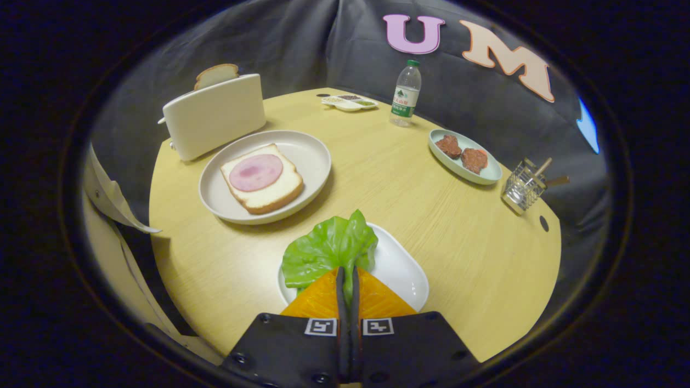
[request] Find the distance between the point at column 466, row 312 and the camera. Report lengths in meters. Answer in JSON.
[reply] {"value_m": 0.133}
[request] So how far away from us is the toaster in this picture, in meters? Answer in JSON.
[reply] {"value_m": 0.250}
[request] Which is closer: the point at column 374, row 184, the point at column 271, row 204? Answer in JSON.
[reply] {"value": "point at column 271, row 204"}
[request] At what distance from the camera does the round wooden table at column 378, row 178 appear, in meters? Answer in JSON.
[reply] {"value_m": 0.288}
